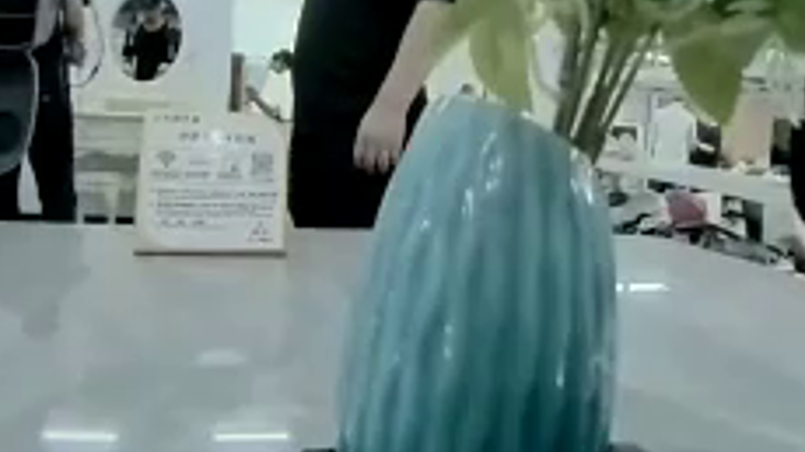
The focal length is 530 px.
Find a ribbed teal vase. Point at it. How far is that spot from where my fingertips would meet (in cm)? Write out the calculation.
Where the fingertips would meet: at (505, 434), depth ≈ 11.0 cm
Ribbed teal vase: at (481, 341), depth ≈ 6.4 cm
Ahead = object depth - fingertip depth = 6.4 - 11.0 = -4.6 cm
Right of the fingertips ≈ -0.6 cm
Down from the fingertips ≈ -3.5 cm
Distance = √(ahead² + right² + down²) = √((-4.6)² + (-0.6)² + (-3.5)²) = 5.8 cm
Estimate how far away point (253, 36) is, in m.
5.078
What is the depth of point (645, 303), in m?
0.396
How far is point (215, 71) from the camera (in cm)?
315.3
